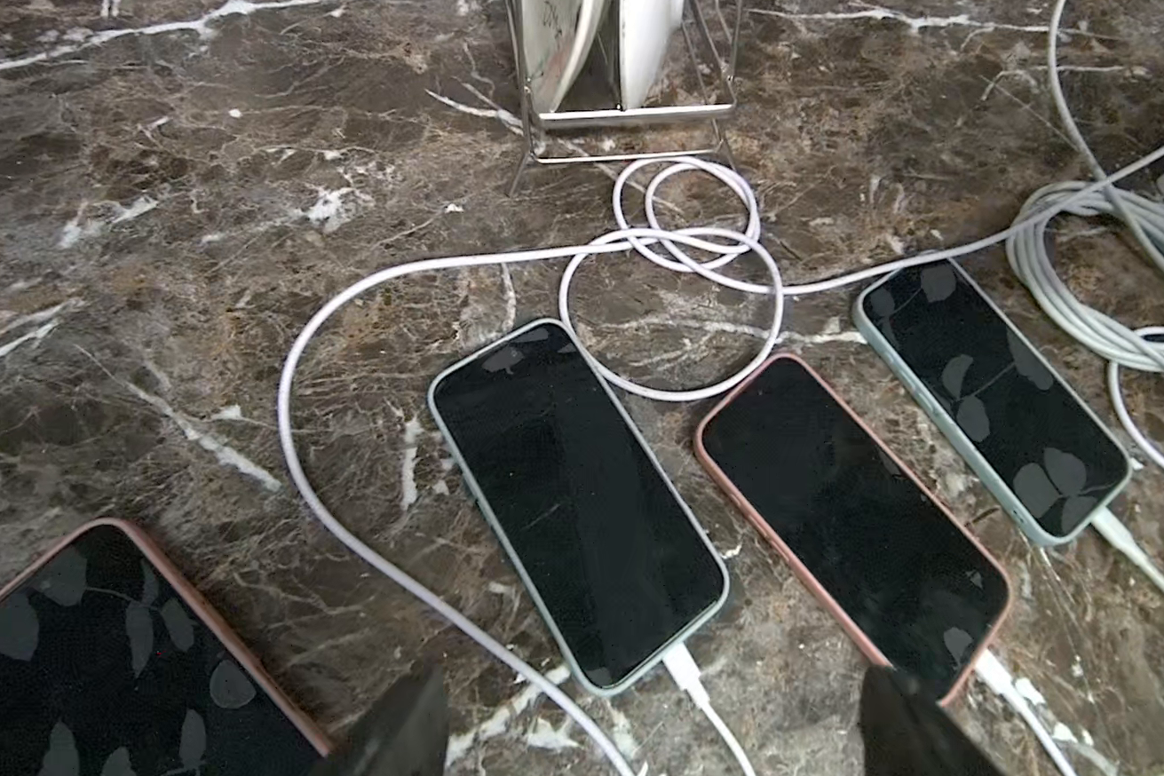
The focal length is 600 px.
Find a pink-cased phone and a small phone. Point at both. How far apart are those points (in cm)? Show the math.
Pink-cased phone: at (803, 575), depth ≈ 26.5 cm
Small phone: at (892, 564), depth ≈ 26.9 cm
Gap across the image ≈ 4.1 cm
Depth gap = 26.9 − 26.5 = 0.4 cm
Straight-line distance = √(gap across the image² + depth gap²) = √(4.1² + 0.4²) = 4.1 cm
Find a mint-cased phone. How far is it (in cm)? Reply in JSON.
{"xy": [1047, 456], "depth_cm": 30.3}
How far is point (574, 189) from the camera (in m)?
0.347
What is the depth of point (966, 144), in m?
0.412
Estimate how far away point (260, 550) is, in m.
0.245
